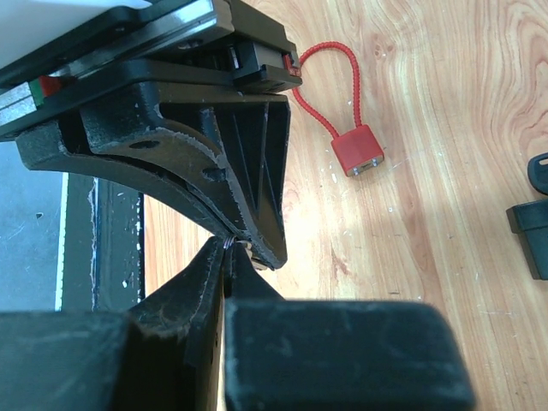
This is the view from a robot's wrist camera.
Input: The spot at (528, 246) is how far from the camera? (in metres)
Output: The camera is 0.244 m from the spot at (528, 246).
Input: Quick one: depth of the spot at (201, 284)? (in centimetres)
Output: About 9.4 cm.
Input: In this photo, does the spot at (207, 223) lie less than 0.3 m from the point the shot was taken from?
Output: Yes
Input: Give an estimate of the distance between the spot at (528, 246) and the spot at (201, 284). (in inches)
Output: Just about 9.1 in.
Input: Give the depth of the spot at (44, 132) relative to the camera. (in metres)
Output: Depth: 0.094 m.
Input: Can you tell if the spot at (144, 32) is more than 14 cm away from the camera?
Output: No
